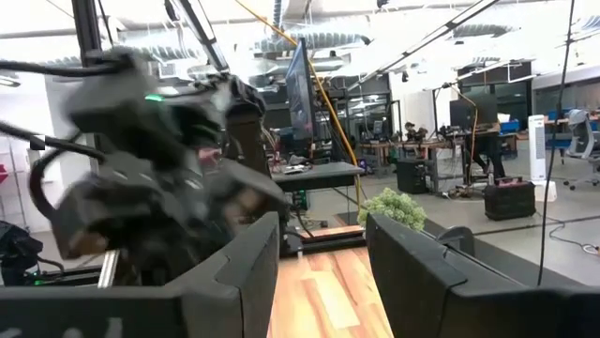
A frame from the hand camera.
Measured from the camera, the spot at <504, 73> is 5.17m away.
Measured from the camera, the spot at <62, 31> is 3.72m away.
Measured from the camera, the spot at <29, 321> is 0.04m away.
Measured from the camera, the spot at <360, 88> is 5.29m away.
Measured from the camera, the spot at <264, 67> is 4.82m away.
